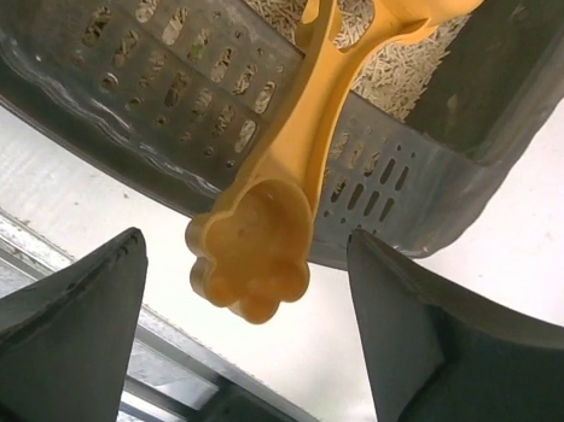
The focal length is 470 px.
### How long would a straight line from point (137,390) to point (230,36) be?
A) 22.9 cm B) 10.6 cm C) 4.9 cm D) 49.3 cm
A

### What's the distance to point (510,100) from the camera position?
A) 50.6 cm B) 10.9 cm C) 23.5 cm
C

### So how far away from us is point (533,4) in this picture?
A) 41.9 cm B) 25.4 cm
B

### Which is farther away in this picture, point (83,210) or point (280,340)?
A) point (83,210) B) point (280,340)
B

